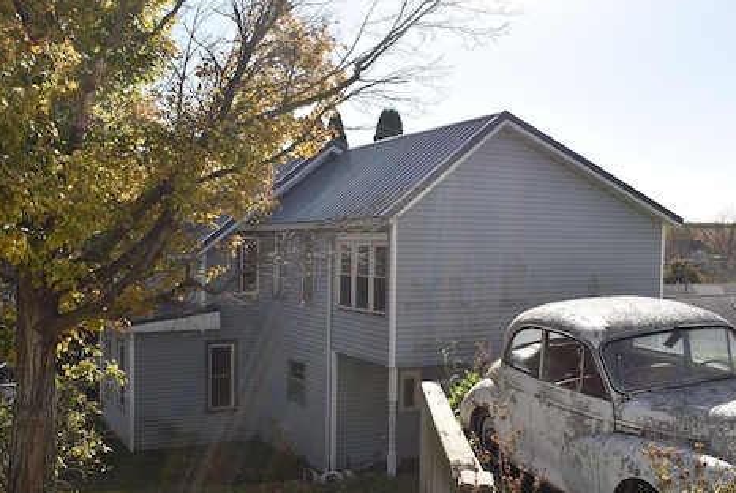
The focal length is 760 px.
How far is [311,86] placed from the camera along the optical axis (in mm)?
9241

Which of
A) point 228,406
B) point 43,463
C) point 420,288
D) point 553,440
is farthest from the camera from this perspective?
point 228,406

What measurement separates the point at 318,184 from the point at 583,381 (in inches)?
513

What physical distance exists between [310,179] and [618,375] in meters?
14.2

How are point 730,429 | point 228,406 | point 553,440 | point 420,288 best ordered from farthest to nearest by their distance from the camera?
1. point 228,406
2. point 420,288
3. point 553,440
4. point 730,429

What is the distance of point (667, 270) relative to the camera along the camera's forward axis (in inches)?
1780

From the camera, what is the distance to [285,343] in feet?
63.8

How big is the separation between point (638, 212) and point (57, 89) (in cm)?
1488

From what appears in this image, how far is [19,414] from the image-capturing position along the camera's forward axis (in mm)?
9052

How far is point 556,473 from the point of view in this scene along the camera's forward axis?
24.5ft

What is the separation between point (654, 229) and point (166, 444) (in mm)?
13360

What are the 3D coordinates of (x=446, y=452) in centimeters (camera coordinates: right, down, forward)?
(72, 192, 710)

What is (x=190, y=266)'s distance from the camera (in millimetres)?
9535

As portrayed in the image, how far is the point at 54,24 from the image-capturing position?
322 inches

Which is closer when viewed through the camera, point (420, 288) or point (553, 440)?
point (553, 440)

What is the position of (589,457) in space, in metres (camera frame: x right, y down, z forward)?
(1.99, 1.90, 6.95)

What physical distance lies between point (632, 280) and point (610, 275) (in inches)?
27.9

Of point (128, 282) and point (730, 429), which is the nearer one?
point (730, 429)

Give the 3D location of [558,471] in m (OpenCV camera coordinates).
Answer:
(1.84, 2.19, 7.46)

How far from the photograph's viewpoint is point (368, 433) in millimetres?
18109

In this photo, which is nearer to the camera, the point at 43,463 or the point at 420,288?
the point at 43,463

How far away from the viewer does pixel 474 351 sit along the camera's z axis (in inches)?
650

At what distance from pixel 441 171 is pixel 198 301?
7.31m
